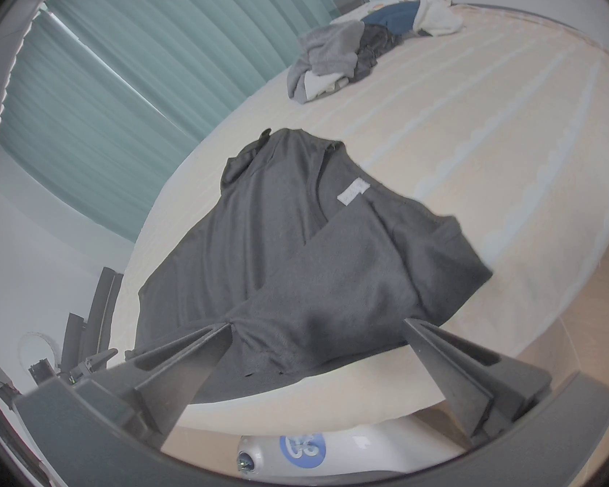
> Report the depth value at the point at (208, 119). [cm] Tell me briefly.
It's 127.5 centimeters away.
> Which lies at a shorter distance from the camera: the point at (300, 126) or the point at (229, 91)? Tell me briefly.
The point at (300, 126) is the nearer one.
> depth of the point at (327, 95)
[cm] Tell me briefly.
The point at (327, 95) sits about 33.2 centimeters away.
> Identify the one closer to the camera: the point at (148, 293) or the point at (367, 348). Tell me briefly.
Closer: the point at (367, 348)
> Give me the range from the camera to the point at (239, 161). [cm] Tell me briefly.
It's roughly 35.9 centimeters from the lens.
